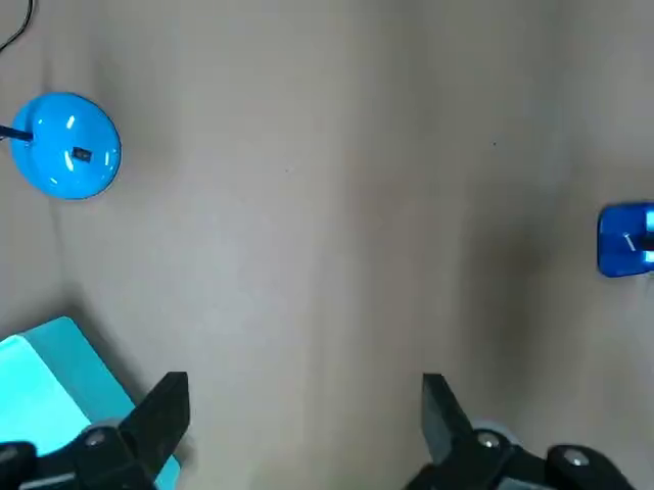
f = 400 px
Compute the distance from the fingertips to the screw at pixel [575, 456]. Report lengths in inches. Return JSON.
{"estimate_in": 3.7}
